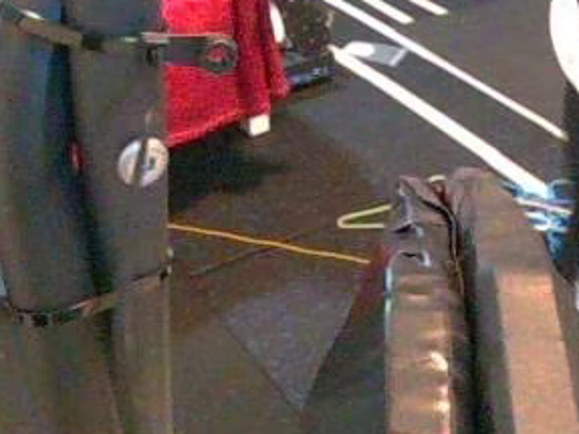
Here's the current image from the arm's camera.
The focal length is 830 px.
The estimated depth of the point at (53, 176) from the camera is 218 mm.
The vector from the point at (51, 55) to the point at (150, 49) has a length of 24 mm.
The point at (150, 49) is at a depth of 204 mm.
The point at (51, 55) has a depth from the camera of 202 mm.
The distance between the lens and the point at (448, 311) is 75 mm.
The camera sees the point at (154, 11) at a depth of 203 mm.
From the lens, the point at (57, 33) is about 198 mm away.
